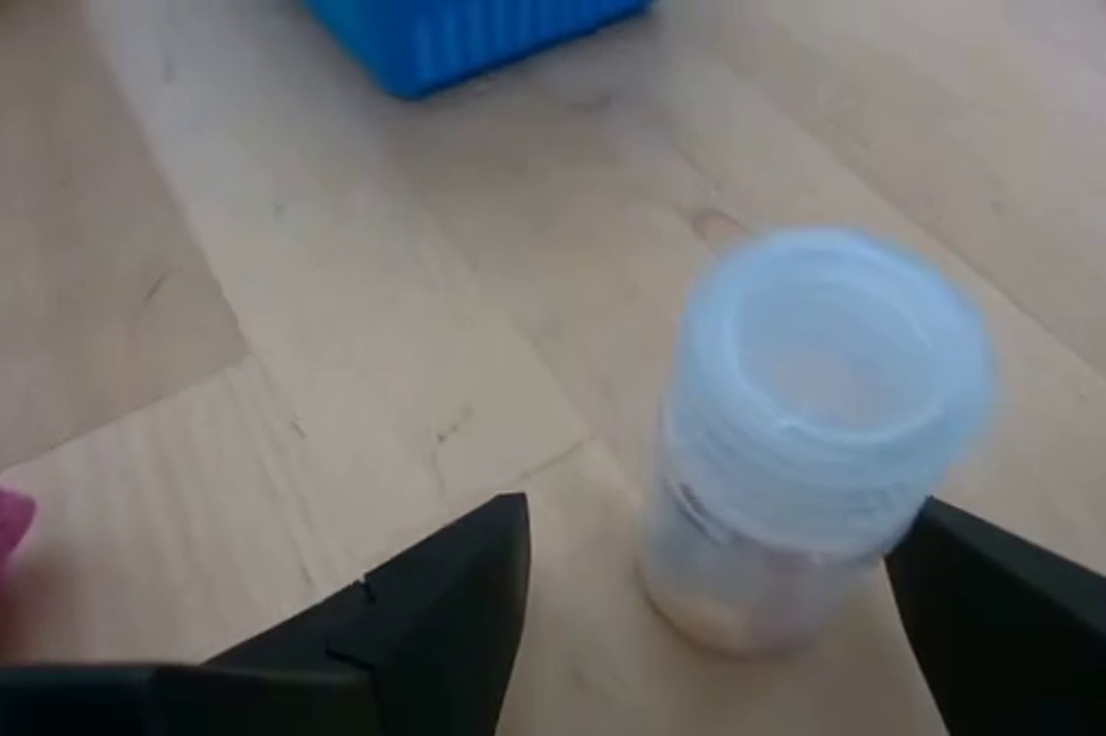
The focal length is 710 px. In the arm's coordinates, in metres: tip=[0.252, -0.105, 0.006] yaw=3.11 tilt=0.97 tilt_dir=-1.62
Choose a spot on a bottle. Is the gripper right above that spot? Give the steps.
Bottle: pixel (813, 441)
Spot straight below the gripper: (705, 516)
Gap right in the image ~ 0.006 m
Gap up in the image ~ -0.012 m (measured in the arm's xy plane; from this camera angle, the point appears above the landing spot)
Image right, in the arm's axes = (cos(yaw), sin(yaw)) = (cos(3.11), sin(3.11)) = (-1.000, 0.032)
Image up, in the arm's axes = (-sin(yaw), cos(yaw)) = (-0.032, -1.000)
Move = gap right * image right + gap up * image up = 0.006 * (-1.000, 0.032) + (-0.012) * (-0.032, -1.000) = (-0.006, 0.012) m
New position = tip + move = (0.252, -0.105) + (-0.006, 0.012) = (0.246, -0.093) m
Distance to move = sqrt((-0.006)**2 + 0.012**2) = 0.013 m
Lined up (within 0.02 m)? 0.013 < 0.02, so yes
